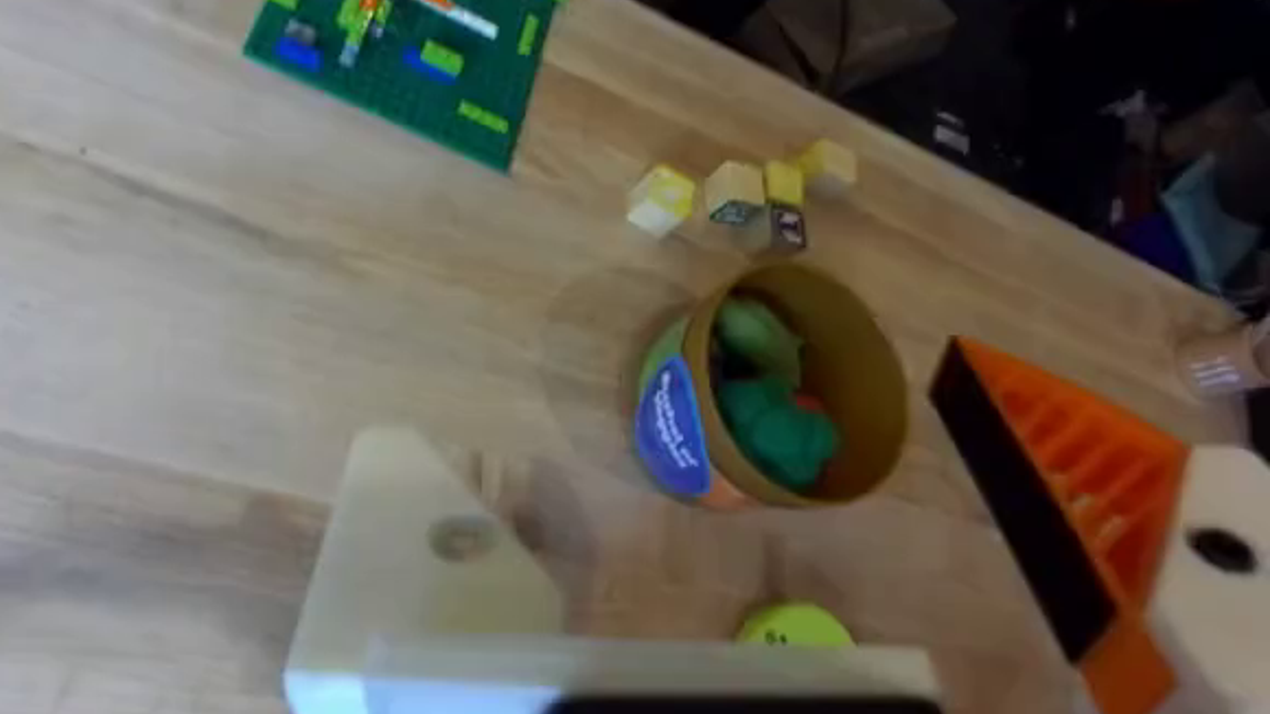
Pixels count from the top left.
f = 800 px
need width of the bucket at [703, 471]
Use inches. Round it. Something like 6 inches.
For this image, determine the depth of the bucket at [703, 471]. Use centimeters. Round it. Around 42 centimeters.
